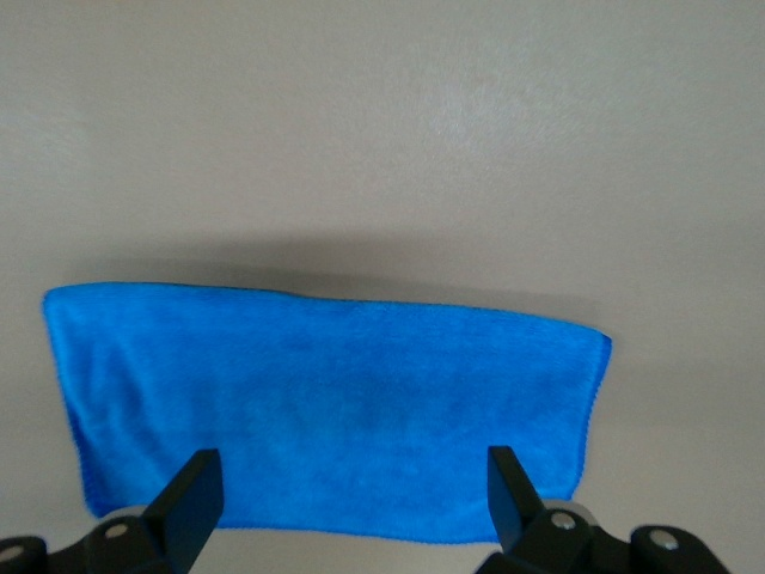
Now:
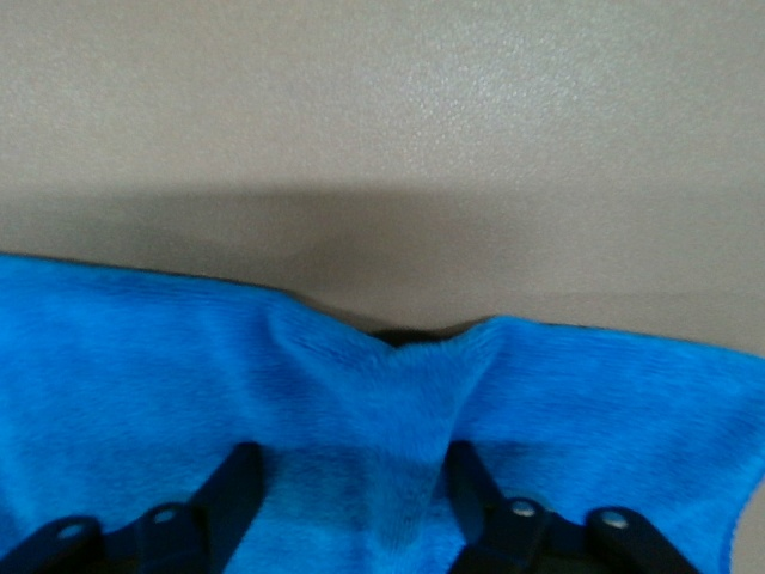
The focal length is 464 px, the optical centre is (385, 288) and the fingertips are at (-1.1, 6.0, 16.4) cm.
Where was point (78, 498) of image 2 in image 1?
[187, 417]
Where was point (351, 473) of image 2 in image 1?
[338, 393]
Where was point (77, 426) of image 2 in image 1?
[185, 375]
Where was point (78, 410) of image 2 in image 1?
[186, 366]
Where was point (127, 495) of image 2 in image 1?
[214, 414]
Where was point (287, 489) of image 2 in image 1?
[303, 404]
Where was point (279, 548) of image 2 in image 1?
[301, 443]
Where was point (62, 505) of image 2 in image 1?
[178, 422]
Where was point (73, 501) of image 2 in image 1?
[184, 420]
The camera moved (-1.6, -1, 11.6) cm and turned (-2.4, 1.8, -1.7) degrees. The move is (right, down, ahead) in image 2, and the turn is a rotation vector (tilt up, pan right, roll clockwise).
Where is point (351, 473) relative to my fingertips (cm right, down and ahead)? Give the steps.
Match in image 1: (338, 393)
Lens distortion: small
Without the rotation = (338, 393) rotated by (2.4, -1.8, 1.7) degrees = (321, 371)
Parallax in y = 371 - 473 = -102 px
Pixels from centre = 371 - 288 = 83 px
Depth = (focal length * move down - pixels from centre * move ahead) / parallax = (464 * (-1) - 83 * 11.6) / (-102) = (-464 - 962.8) / (-102) = -1426.8 / (-102) = 14.0 cm
Right of the camera = (x - centre x) * depth / focal length = (351 - 385) * 14.0 / 464 = -1.0 cm
Down from the camera = (y - centre y) * depth / focal length = (473 - 288) * 14.0 / 464 = 5.6 cm
From the fingertips = (right, down, depth) - fingertips = (-1.0, 5.6, 14.0) - (-1.1, 6.0, 16.4) = (0.1, -0.4, -2.4) cm
Would closing now pinch that exact spot? yes
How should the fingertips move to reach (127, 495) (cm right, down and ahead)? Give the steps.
Match in image 1: (214, 414)
Lens distortion: small
Without the rotation = (214, 414) rotated by (2.4, -1.8, 1.7) degrees = (196, 389)
Parallax in y = 389 - 495 = -106 px
Pixels from centre = 389 - 288 = 101 px
Depth = (focal length * move down - pixels from centre * move ahead) / parallax = (464 * (-1) - 101 * 11.6) / (-106) = (-464 - 1171.6) / (-106) = -1635.6 / (-106) = 15.4 cm
Right of the camera ~ -8.7 cm
Down from the camera ~ 7.0 cm
From the fingertips = (right, down, depth) - fingertips = (-8.7, 7.0, 15.4) - (-1.1, 6.0, 16.4) = (-7.6, 1.0, -1.0) cm
Would closing now pinch that exact spot? no
